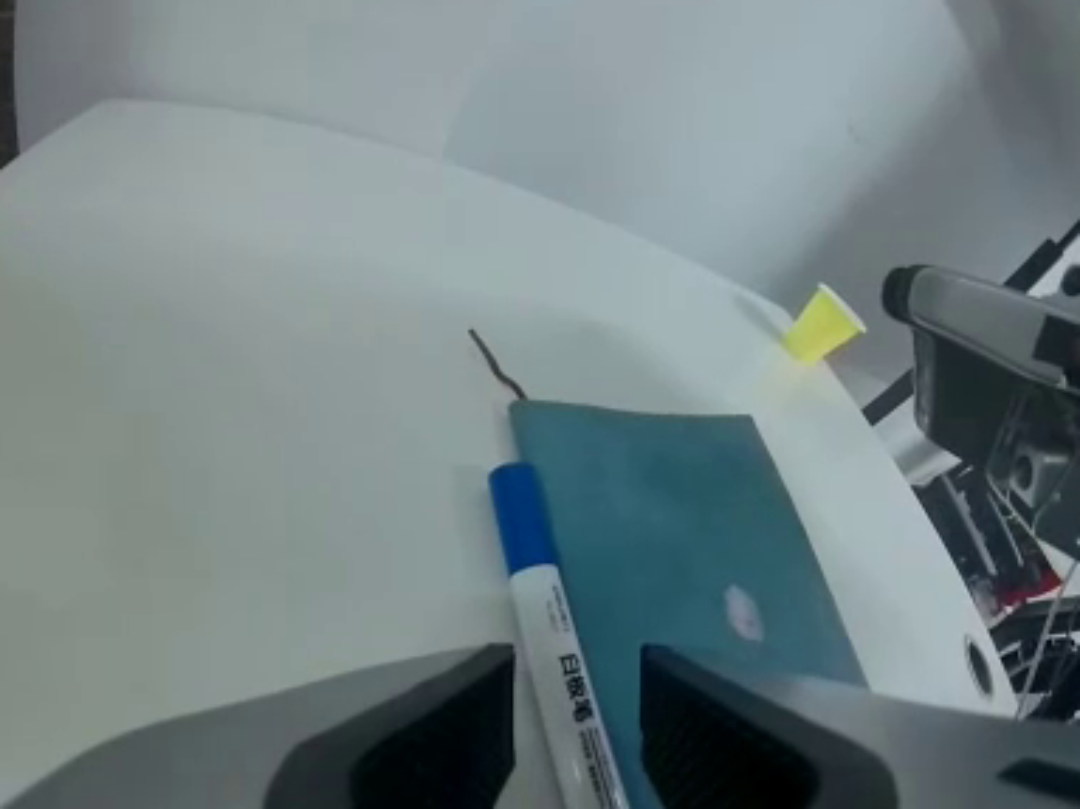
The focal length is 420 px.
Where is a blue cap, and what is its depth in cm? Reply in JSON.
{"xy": [517, 500], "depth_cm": 14.9}
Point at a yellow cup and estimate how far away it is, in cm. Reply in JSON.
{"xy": [824, 322], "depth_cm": 42.7}
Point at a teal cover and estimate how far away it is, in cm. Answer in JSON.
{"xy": [680, 545], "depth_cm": 18.2}
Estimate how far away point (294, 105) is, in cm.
24.1
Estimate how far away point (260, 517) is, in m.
0.11
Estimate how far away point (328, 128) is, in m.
0.27
